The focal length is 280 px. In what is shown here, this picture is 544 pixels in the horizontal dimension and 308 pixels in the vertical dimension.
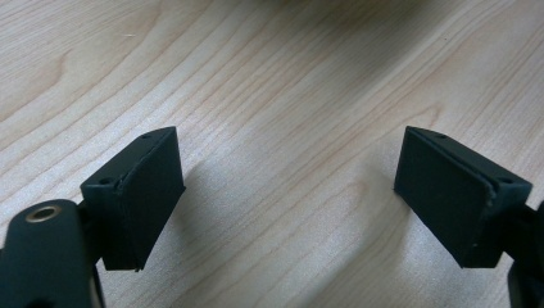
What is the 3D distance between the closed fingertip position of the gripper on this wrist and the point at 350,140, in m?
0.026

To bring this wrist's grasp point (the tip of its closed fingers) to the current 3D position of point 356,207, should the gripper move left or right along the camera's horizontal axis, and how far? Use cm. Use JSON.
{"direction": "right", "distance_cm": 2.5}

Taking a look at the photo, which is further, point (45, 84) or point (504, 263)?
point (45, 84)

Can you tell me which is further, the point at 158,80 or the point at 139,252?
the point at 158,80

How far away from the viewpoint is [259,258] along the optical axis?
0.092 metres

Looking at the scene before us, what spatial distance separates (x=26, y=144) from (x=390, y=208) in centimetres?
14.0

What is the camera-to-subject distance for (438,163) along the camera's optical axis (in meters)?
0.075

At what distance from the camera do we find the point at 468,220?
0.218ft

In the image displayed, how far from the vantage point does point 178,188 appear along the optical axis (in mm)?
97

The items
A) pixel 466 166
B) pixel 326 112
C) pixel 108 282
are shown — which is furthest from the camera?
pixel 326 112

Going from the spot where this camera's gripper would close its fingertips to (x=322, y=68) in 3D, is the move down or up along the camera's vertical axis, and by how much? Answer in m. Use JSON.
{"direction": "up", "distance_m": 0.034}

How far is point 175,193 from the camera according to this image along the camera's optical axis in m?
0.091

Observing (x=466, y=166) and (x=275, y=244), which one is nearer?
(x=466, y=166)

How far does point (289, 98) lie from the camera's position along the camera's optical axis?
11.8cm

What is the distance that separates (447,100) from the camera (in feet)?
0.389

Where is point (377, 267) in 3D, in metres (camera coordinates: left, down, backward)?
(-0.035, 0.037, -0.091)

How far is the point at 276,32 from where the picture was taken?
0.132 metres

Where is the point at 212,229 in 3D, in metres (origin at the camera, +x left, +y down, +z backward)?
(0.021, 0.026, -0.096)

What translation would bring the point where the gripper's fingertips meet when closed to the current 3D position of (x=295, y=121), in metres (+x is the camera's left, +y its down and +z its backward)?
(-0.005, -0.009, -0.005)

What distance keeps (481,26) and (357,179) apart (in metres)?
0.108

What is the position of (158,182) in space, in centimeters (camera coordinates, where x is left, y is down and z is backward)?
(3.2, 0.8, -7.9)

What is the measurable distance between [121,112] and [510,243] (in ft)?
0.433

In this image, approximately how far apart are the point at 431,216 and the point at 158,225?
0.079 m

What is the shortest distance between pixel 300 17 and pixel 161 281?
12.8 cm

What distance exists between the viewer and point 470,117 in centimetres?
11.5

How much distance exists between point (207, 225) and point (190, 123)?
41 mm

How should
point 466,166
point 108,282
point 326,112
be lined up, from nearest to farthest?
point 466,166 < point 108,282 < point 326,112
